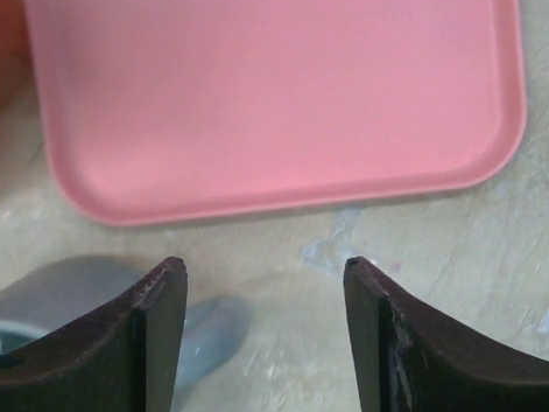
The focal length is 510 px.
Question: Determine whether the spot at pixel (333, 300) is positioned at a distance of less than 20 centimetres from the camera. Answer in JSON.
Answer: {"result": false}

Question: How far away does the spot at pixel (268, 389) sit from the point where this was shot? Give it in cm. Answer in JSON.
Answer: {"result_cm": 25}

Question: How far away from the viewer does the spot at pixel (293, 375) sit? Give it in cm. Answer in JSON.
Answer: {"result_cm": 25}

